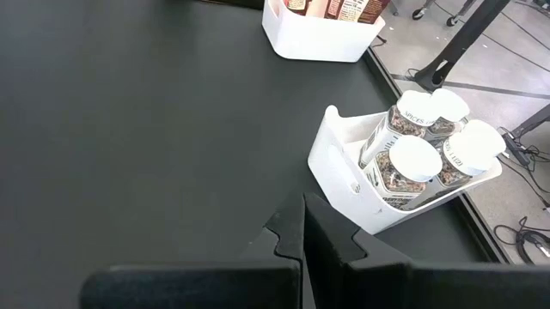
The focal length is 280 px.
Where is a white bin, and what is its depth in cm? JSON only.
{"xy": [306, 38], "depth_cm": 46.0}
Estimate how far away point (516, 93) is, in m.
2.502
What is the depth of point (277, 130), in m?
0.378
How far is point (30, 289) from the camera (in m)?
0.208
